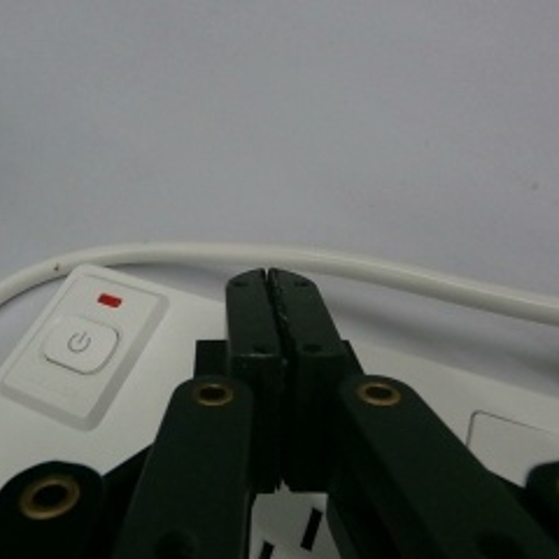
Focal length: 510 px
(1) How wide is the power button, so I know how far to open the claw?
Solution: 0.5 inches
